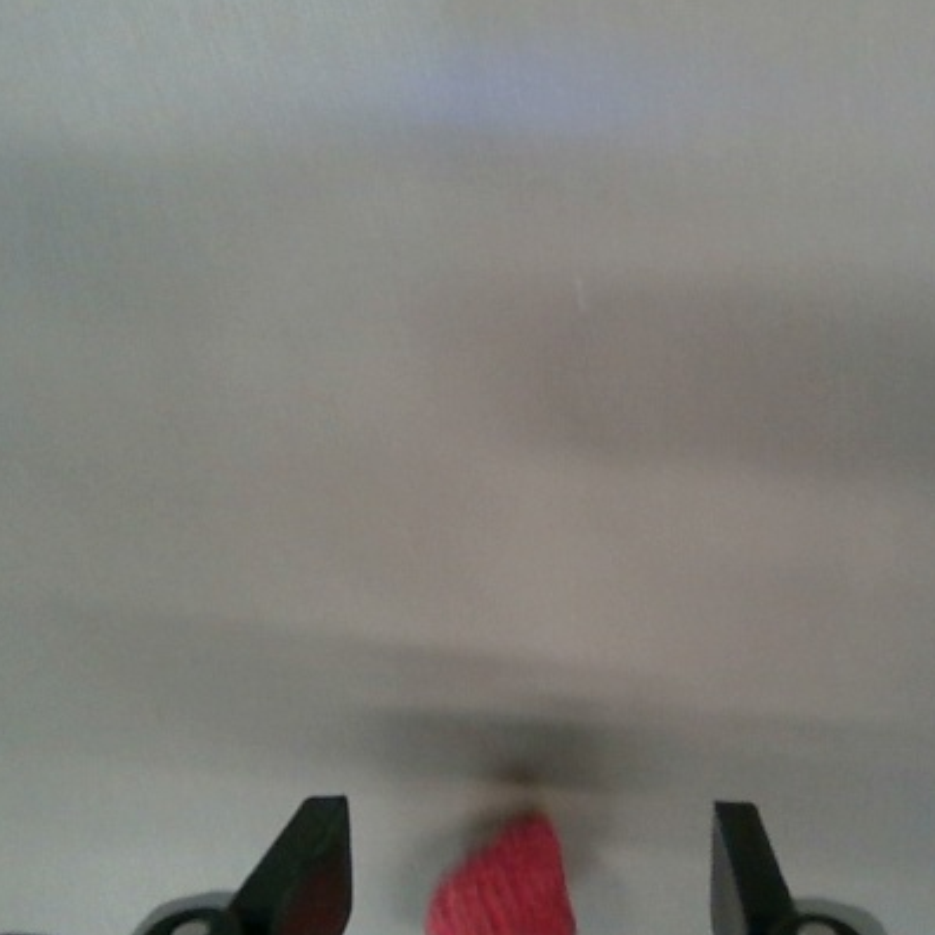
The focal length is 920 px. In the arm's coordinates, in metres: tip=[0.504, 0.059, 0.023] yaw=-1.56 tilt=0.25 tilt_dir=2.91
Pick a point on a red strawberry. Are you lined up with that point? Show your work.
Red strawberry: pixel (499, 914)
Going straight down, the gripper lands at: (550, 754)
Offset right in the picture: about -0.009 m
Offset up in the picture: about -0.026 m
Picture right, in the arm's axes = (cos(yaw), sin(yaw)) = (cos(-1.56), sin(-1.56)) = (0.011, -1.000)
Picture up, in the arm's axes = (-sin(yaw), cos(yaw)) = (1.000, 0.011)
Move = offset right * picture right + offset up * picture up = -0.009 * (0.011, -1.000) + (-0.026) * (1.000, 0.011) = (-0.026, 0.009) m
Target = tip + move = (0.504, 0.059) + (-0.026, 0.009) = (0.478, 0.068) m
Distance to move = sqrt((-0.026)^2 + 0.009^2) = 0.028 m
Lined up (within 0.02 m)? 0.028 >= 0.02, so no
